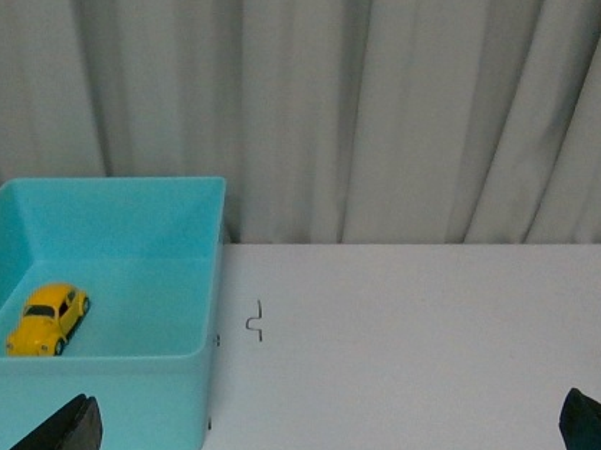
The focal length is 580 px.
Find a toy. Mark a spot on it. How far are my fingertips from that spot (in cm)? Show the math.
Where the fingertips would meet: at (320, 399), depth ≈ 10.2 cm
Toy: at (58, 306), depth ≈ 49.7 cm
Forward = object depth − fingertip depth = 49.7 − 10.2 = 39.5 cm
Right of the fingertips ≈ -19.3 cm
Down from the fingertips ≈ 0.3 cm
Distance = √(forward² + right² + down²) = √(39.5² + (-19.3)² + 0.3²) = 44.0 cm
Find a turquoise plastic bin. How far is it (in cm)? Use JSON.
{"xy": [147, 256], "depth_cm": 63.8}
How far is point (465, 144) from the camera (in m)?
0.610
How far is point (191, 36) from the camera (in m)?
0.547
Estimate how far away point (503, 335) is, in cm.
55.4
